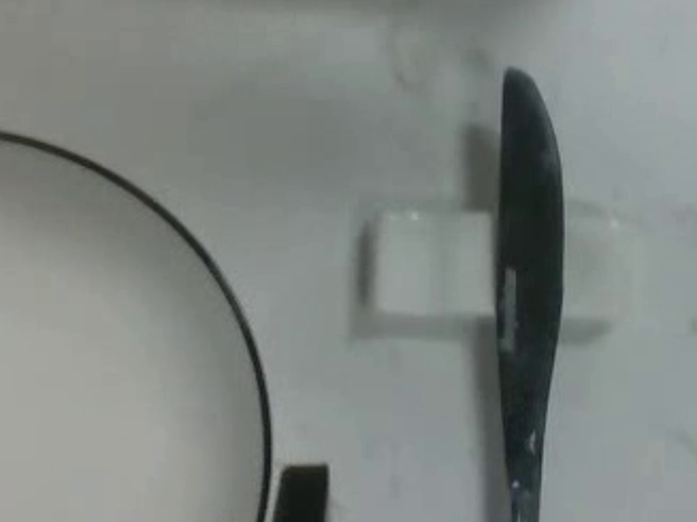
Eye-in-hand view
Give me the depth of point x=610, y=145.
around 397 mm

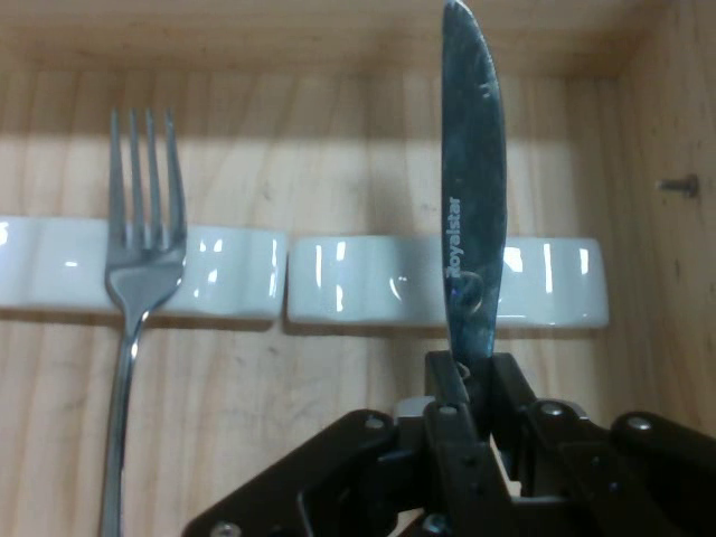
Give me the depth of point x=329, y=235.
around 244 mm

